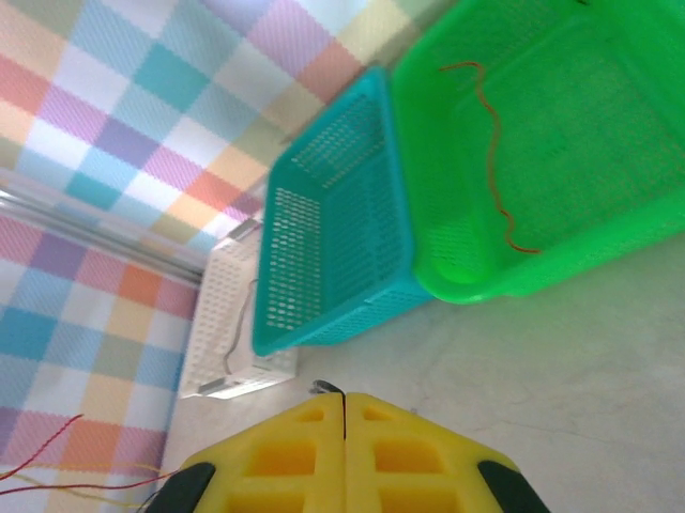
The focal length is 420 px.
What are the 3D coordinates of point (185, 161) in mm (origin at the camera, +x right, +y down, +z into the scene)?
(-277, -176, 766)

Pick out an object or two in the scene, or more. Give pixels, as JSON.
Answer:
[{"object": "reddish wire", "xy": [492, 162]}]

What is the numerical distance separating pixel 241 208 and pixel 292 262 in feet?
0.988

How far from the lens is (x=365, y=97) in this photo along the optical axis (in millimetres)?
595

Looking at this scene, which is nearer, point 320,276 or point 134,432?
point 320,276

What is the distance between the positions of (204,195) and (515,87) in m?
0.592

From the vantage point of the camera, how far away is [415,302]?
46.8 cm

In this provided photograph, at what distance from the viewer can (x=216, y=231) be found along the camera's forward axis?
94.0 centimetres

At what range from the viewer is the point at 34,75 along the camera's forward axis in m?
0.623

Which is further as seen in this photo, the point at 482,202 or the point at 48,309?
the point at 48,309

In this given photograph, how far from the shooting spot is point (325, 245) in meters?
0.671

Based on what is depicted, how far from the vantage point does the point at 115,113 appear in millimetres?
679

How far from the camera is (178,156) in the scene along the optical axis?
75.6 cm

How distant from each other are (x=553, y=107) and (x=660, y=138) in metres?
0.120

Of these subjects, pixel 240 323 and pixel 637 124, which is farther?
pixel 240 323

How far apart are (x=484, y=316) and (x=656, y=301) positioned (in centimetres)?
14.4

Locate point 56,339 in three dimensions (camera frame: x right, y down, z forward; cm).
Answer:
(-55.0, 15.9, 81.5)

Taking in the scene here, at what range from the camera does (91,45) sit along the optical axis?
22.98 inches
